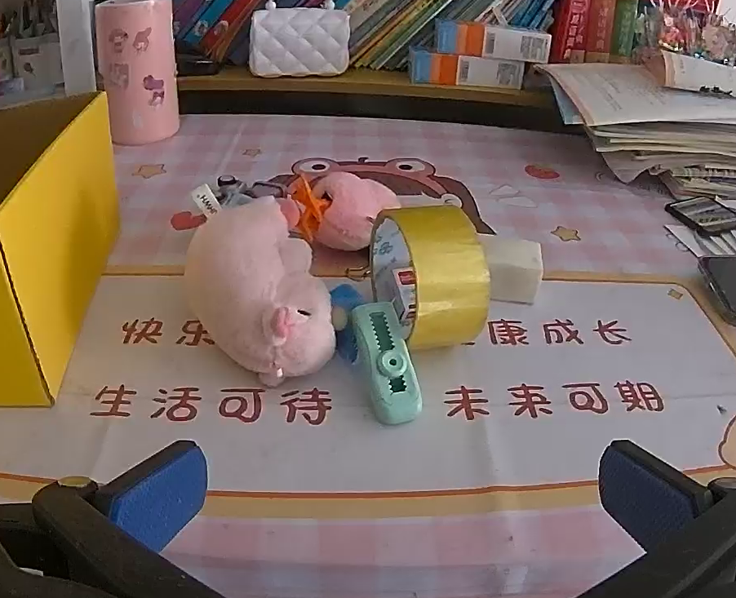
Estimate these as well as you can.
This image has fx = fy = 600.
**Question:** How far away does the point at (649,28) sit from the point where this was shot?
1. 240.8 cm
2. 130.5 cm
3. 38.3 cm
4. 70.7 cm
**Answer:** 4

**Question:** How far away does the point at (556,471) sit from the point where this was shot?
1. 29.8 cm
2. 58.7 cm
3. 7.7 cm
4. 15.1 cm
**Answer:** 1

**Question:** How far away does the point at (294,580) sit from the point where this was shot?
1. 16.7 cm
2. 24.5 cm
3. 35.9 cm
**Answer:** 2

**Question:** How far away does the point at (687,420) sit from the point where this was shot?
1. 62.4 cm
2. 32.8 cm
**Answer:** 2

**Question:** How far away does the point at (356,568) sit from the point where this was shot?
1. 51.6 cm
2. 106.3 cm
3. 25.1 cm
4. 12.2 cm
**Answer:** 3

**Question:** How far away does the point at (329,164) sit from the point where this was shot?
1. 60.9 cm
2. 110.1 cm
**Answer:** 1

